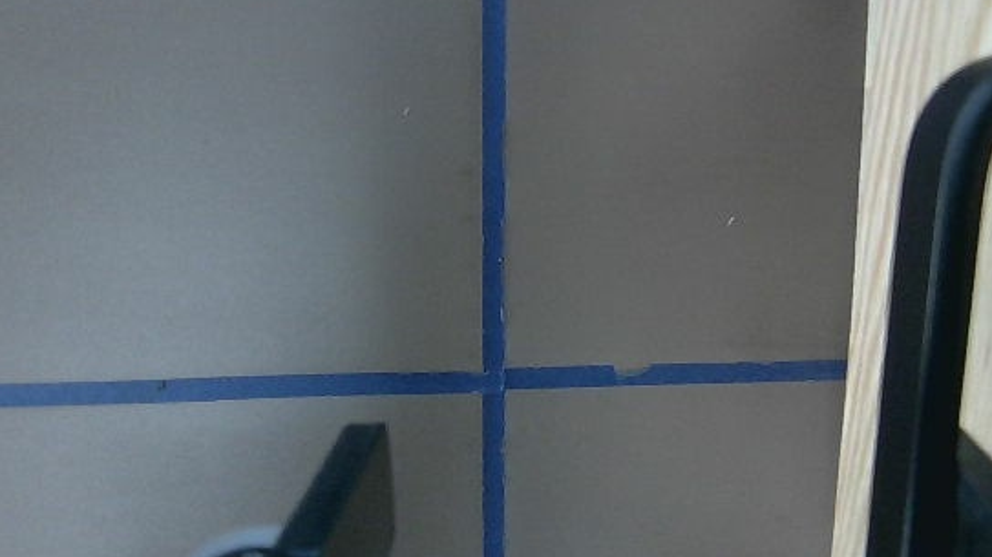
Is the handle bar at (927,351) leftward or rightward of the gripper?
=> Right.
